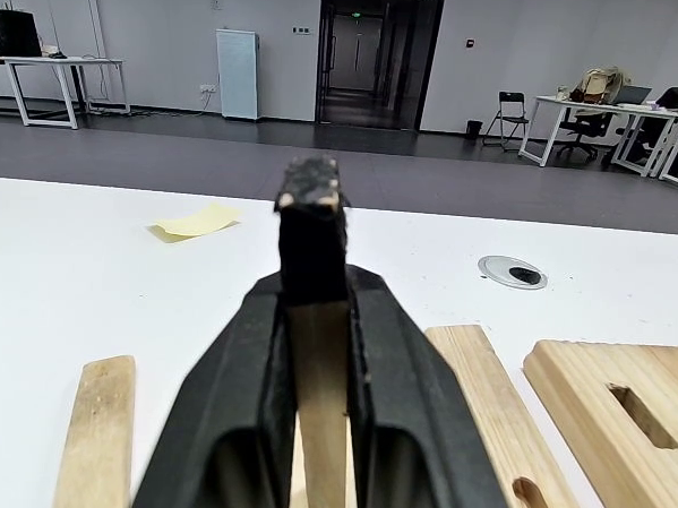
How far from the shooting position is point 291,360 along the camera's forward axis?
0.075m

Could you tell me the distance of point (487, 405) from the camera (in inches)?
6.35

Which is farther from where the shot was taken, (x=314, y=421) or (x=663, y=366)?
(x=663, y=366)

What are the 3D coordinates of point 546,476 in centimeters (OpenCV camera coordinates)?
(8.2, 8.9, 13.4)

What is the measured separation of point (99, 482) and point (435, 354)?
0.134m

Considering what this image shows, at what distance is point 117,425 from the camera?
0.452ft

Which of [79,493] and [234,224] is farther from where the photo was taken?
[234,224]

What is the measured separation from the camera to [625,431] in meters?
0.144

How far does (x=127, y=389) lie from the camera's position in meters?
0.153

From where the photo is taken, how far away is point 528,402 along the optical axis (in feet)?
0.583

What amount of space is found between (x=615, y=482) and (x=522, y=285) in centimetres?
16.8

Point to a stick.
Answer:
(311, 204)

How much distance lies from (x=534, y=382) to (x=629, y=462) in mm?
53

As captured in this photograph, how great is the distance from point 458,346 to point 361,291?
5.51 inches

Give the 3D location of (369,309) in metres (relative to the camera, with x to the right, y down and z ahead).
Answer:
(0.006, 0.011, 0.070)

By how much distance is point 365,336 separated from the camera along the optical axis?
64 mm

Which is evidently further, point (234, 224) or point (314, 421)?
point (234, 224)

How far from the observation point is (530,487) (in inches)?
5.17
